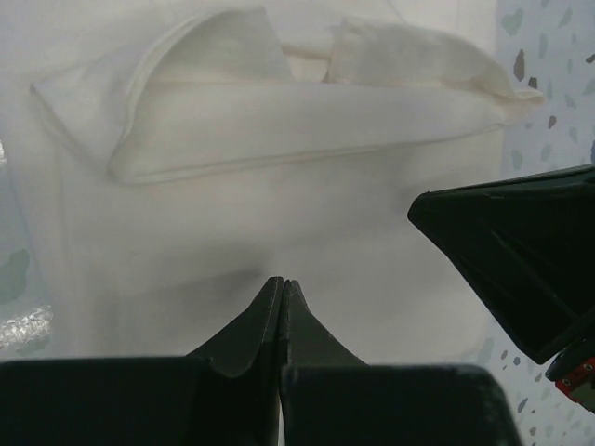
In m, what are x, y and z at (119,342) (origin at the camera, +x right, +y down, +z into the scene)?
(-0.081, 0.051, 0.158)

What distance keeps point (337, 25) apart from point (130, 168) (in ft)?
0.369

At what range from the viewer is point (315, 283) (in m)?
0.193

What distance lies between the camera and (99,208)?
0.468 feet

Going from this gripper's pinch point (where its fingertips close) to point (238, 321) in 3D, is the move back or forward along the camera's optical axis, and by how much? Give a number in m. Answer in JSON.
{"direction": "back", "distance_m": 0.050}

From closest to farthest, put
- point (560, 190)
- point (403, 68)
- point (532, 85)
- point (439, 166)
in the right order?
point (560, 190) < point (403, 68) < point (439, 166) < point (532, 85)

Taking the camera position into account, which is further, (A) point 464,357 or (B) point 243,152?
(A) point 464,357

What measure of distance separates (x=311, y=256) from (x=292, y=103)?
0.076m

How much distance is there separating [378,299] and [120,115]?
162mm

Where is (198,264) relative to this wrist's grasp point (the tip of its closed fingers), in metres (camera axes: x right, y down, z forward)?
(-0.039, -0.007, 0.015)

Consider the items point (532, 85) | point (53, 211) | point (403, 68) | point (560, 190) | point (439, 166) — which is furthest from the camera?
point (532, 85)

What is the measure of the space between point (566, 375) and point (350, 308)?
0.357 feet

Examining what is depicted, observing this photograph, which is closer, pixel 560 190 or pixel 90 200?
pixel 560 190

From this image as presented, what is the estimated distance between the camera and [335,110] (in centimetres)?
17.5

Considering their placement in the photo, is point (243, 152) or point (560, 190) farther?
point (243, 152)

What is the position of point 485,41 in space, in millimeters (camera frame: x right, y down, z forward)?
(114, -115, 224)

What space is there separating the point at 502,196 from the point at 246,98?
0.361 ft

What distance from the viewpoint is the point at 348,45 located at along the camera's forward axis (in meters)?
0.169

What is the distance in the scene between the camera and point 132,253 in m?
0.151

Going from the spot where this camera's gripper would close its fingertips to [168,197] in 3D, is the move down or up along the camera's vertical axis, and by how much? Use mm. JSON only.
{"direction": "up", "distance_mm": 36}

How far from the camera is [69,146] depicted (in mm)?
134

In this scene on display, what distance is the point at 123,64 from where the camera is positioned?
13.3 centimetres

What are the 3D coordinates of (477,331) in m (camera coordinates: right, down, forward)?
(0.127, 0.077, 0.263)

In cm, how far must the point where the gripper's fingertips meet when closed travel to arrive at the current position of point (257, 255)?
3.2

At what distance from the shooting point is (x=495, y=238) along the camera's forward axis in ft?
0.462

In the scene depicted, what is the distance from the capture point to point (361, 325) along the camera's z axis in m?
0.213

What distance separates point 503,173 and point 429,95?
4.08 inches
